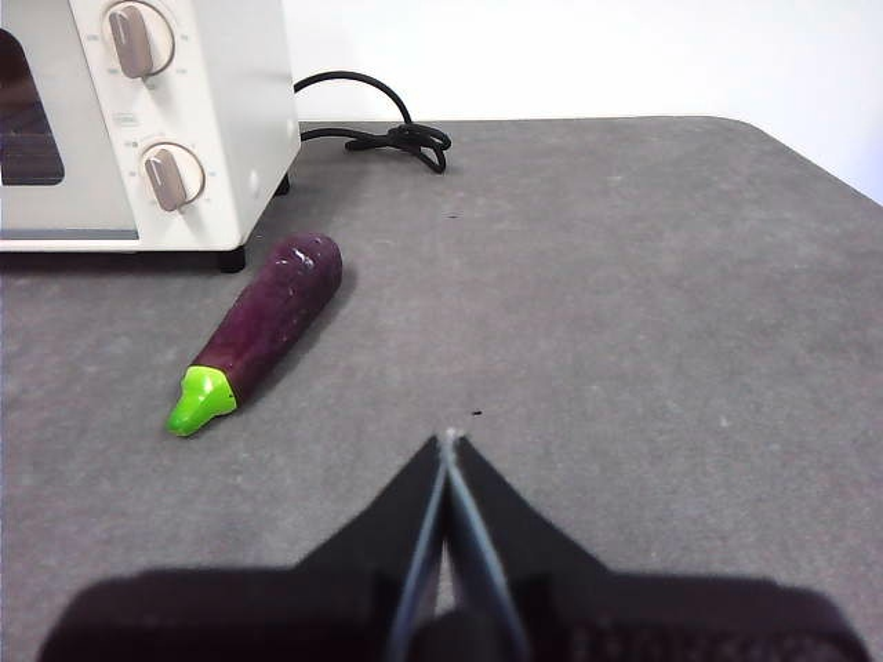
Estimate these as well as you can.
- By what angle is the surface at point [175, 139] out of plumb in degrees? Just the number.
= 1
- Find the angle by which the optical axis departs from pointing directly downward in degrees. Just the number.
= 56
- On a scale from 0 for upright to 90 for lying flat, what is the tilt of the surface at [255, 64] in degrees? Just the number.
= 1
